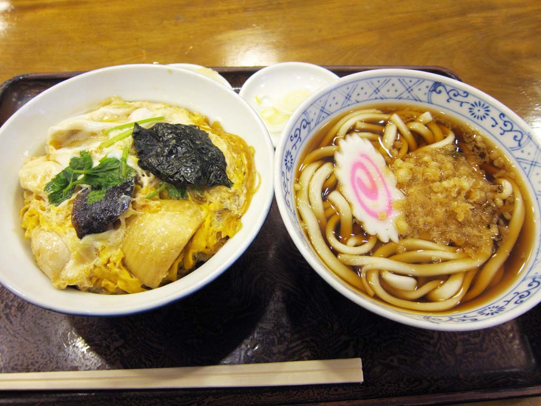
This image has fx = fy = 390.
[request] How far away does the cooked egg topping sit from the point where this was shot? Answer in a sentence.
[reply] From the lens, the cooked egg topping is about 20.2 cm away.
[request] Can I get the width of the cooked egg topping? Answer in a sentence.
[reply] The cooked egg topping has a width of 12.2 cm.
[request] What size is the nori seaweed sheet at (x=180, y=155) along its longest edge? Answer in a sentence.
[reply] In real life, the nori seaweed sheet at (x=180, y=155) is about 5.9 cm long.
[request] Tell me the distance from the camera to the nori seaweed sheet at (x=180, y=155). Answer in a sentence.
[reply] The estimated depth of the nori seaweed sheet at (x=180, y=155) from the camera is 20.6 cm.
